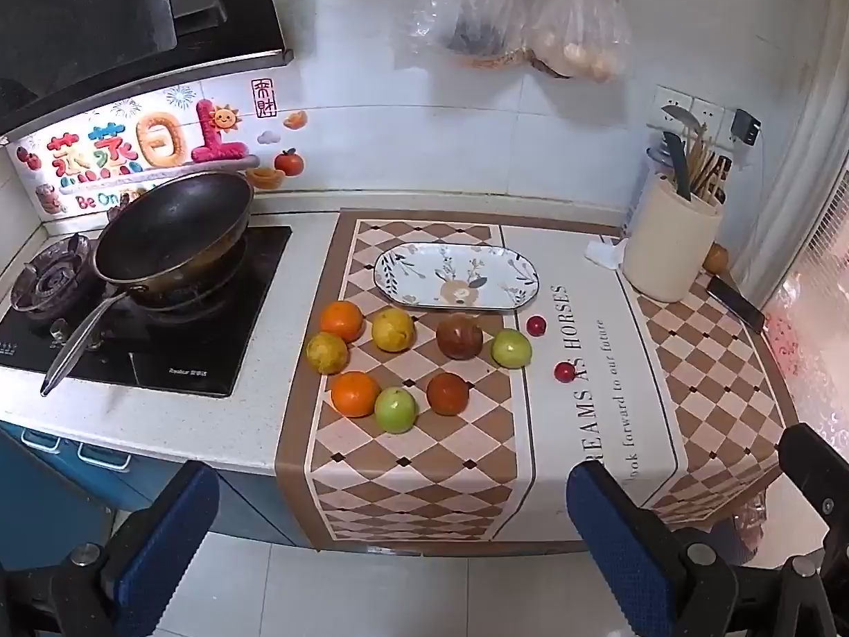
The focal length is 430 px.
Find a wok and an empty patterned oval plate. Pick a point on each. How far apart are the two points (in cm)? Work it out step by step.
Wok: pixel (173, 236), depth ~ 73.5 cm
Empty patterned oval plate: pixel (388, 274), depth ~ 72.2 cm
Gap in the image plane ~ 42.8 cm
Depth gap = 73.5 - 72.2 = 1.3 cm
Total distance = sqrt(gap in the image plane**2 + depth gap**2) = sqrt(42.8**2 + 1.3**2) = 42.8 cm
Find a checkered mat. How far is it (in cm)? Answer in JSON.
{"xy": [423, 479], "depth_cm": 51.1}
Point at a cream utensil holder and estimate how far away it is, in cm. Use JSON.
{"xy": [674, 246], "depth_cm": 60.6}
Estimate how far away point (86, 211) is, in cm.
88.4
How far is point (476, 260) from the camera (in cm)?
74.8
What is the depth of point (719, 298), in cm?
68.8
